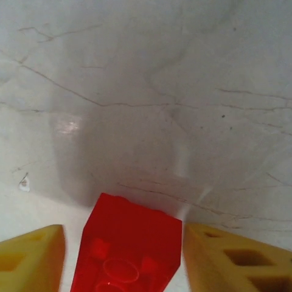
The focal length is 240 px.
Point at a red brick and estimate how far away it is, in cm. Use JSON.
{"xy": [127, 243], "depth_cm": 7.4}
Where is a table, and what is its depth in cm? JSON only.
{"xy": [123, 91], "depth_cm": 7.5}
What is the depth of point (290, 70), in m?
0.061
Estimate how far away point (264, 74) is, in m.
0.063
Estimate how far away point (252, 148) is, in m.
0.073
